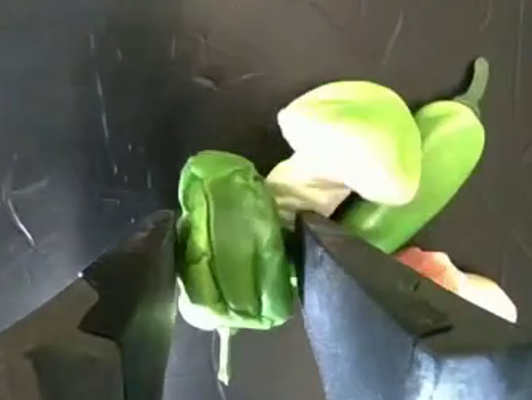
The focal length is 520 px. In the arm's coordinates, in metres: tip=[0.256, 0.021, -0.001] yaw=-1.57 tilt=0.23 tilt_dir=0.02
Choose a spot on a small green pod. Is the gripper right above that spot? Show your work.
Small green pod: at (234, 244)
Where the gripper would land: (242, 238)
Offset right in the image ≈ -0.003 m
Offset up in the image ≈ 0.003 m
Image right, in the arm's axes = (cos(yaw), sin(yaw)) = (cos(-1.57), sin(-1.57)) = (0.001, -1.000)
Image up, in the arm's axes = (-sin(yaw), cos(yaw)) = (1.000, 0.001)
Move = offset right × image right + offset up × image up = -0.003 × (0.001, -1.000) + 0.003 × (1.000, 0.001) = (0.003, 0.003) m
New position = tip + move = (0.256, 0.021) + (0.003, 0.003) = (0.259, 0.024) m
Distance to move = √(0.003² + 0.003²) = 0.004 m
Lined up (within 0.02 m)? 0.004 < 0.02, so yes
